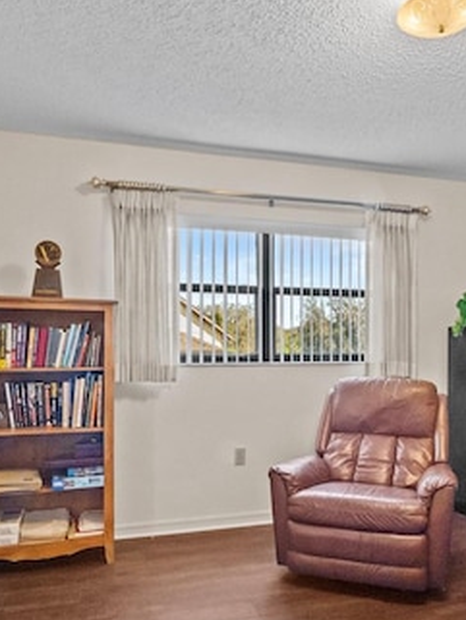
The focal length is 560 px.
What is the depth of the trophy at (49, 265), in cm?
313.9
